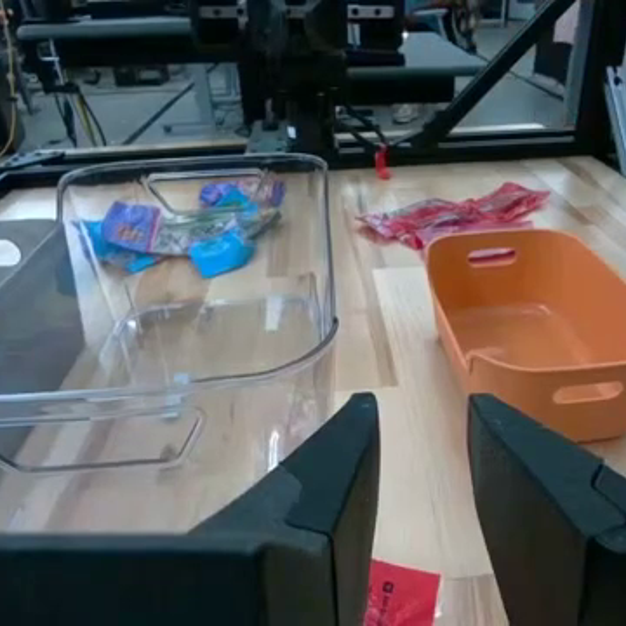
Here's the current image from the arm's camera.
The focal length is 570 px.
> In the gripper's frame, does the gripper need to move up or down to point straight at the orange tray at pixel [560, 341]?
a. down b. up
a
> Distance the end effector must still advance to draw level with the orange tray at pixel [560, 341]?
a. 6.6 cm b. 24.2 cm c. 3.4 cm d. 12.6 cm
b
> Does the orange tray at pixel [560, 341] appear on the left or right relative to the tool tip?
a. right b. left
a
